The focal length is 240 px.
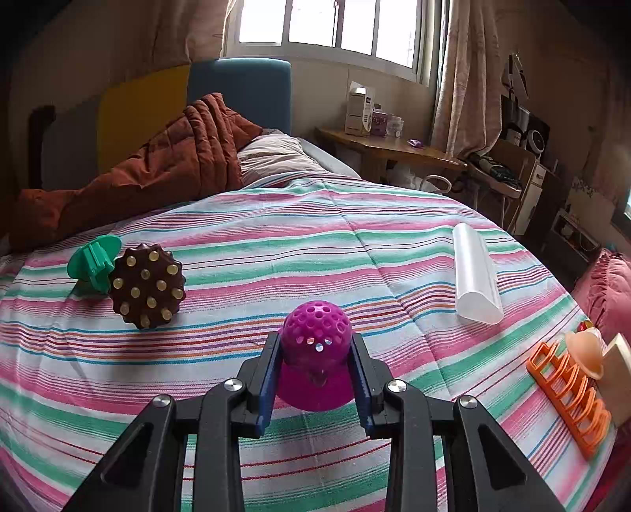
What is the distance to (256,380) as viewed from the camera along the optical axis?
8.0cm

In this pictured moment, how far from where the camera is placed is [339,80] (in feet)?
3.030

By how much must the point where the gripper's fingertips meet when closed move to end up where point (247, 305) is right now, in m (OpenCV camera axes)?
(-0.052, -0.013, 0.054)

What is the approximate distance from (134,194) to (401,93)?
1.417 metres

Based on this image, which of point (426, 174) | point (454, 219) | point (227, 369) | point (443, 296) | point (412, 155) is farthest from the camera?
point (426, 174)

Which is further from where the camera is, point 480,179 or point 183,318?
point 480,179

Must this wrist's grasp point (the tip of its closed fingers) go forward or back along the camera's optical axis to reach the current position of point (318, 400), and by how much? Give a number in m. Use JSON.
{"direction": "back", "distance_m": 0.025}

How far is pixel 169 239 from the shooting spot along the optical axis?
0.243m

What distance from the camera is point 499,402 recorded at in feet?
0.388

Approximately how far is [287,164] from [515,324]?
0.441 meters

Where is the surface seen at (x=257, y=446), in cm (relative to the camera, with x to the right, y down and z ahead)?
(-3.0, 9.1, 10.4)

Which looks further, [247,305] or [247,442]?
[247,305]

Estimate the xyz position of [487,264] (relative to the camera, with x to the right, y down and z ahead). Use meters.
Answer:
(0.187, -0.011, 0.212)

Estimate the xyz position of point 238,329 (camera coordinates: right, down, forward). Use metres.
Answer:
(-0.054, 0.039, 0.165)

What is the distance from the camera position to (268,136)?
1.847ft

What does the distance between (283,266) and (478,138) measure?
1.558 meters

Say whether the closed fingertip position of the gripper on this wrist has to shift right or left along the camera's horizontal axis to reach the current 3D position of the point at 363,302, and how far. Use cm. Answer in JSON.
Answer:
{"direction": "right", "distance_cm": 3.9}

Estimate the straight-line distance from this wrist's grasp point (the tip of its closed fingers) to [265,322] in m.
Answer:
0.056

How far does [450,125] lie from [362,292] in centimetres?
139.5

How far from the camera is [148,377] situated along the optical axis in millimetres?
124

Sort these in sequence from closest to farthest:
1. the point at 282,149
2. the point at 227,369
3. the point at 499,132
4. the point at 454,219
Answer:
the point at 227,369
the point at 454,219
the point at 282,149
the point at 499,132

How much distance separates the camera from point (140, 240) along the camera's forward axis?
0.236m

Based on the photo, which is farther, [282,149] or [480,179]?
[480,179]

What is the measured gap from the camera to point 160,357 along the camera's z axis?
0.137 metres

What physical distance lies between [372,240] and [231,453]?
25.3cm

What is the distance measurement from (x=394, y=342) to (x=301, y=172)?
34.0 cm

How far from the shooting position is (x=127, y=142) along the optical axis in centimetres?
56.3
